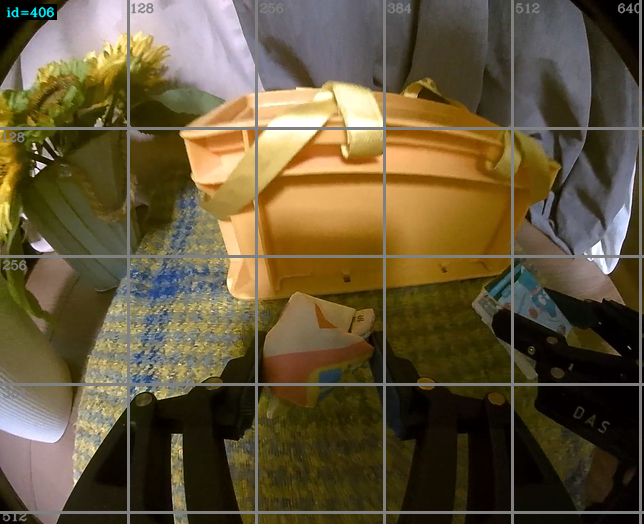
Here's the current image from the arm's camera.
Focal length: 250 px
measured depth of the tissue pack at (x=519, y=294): 122 mm
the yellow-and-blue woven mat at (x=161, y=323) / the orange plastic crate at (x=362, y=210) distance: 191 mm
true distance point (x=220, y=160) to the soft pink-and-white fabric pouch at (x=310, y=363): 109 mm
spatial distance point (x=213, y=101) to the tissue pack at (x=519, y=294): 345 mm
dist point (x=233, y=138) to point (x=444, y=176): 124 mm
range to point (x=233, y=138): 105 mm
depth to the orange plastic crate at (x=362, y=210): 160 mm
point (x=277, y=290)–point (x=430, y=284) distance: 138 mm
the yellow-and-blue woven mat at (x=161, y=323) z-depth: 184 mm
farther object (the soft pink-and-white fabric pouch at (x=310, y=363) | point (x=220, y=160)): Point (x=220, y=160)
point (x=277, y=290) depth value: 195 mm
